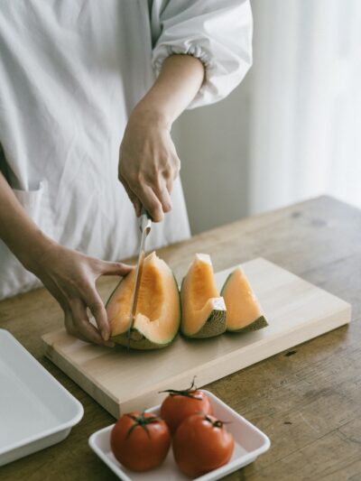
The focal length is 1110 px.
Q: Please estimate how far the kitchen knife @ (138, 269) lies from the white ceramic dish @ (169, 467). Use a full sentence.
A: Taking depth into account, the kitchen knife @ (138, 269) and the white ceramic dish @ (169, 467) are 27 centimeters apart.
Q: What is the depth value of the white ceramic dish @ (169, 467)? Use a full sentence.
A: From where the picture was taken, the white ceramic dish @ (169, 467) is about 118 centimeters away.
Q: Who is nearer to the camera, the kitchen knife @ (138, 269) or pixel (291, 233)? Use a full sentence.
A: In the depth comparison of the kitchen knife @ (138, 269) and pixel (291, 233), the closer one is the kitchen knife @ (138, 269).
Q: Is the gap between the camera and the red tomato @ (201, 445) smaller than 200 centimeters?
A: yes
